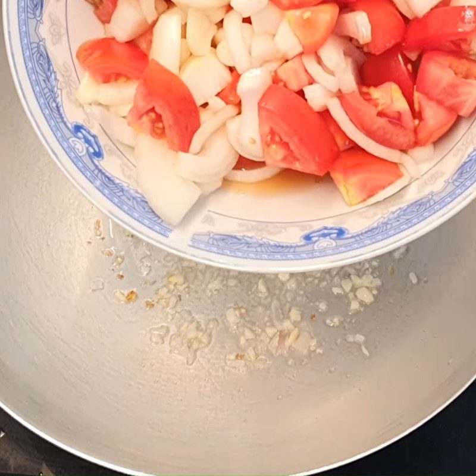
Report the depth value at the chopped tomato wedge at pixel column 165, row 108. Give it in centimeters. 36.5 cm
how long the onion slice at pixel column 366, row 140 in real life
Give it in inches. 2.0 in
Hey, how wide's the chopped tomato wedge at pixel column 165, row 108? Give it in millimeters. 30 mm
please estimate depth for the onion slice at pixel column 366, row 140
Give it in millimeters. 373 mm
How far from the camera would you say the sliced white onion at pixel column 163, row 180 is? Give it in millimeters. 367 mm
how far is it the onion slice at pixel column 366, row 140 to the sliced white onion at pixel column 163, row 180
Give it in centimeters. 9.1 cm
